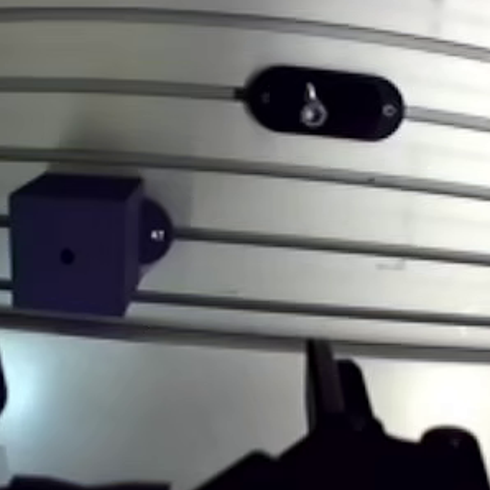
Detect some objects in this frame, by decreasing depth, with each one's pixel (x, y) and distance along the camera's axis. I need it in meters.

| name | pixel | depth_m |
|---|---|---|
| black oval hook plate | [286, 99] | 0.403 |
| dark purple box | [74, 239] | 0.369 |

